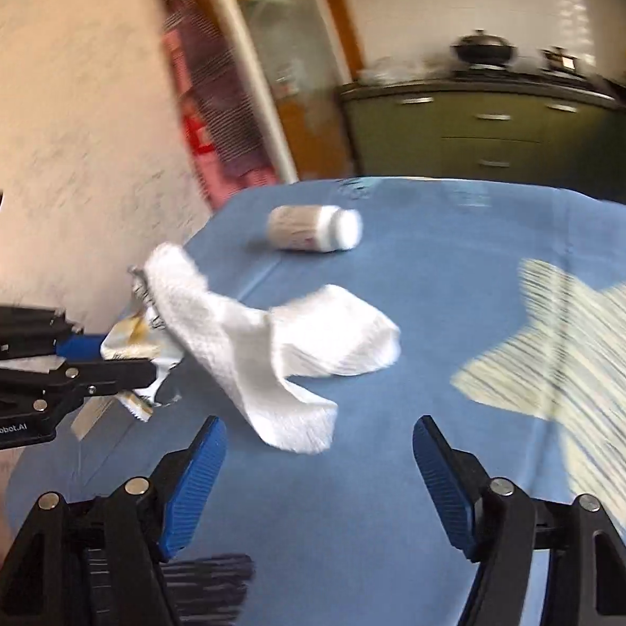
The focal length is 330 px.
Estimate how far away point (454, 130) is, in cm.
108.5
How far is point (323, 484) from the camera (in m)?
0.160
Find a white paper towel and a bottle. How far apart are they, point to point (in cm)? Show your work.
White paper towel: at (279, 347), depth ≈ 15.4 cm
Bottle: at (296, 227), depth ≈ 29.7 cm
Difference in the image plane ≈ 11.0 cm
Depth difference = 29.7 − 15.4 = 14.3 cm
Distance = √(difference in the image plane² + depth difference²) = √(11.0² + 14.3²) = 18.0 cm
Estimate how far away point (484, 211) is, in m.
0.280
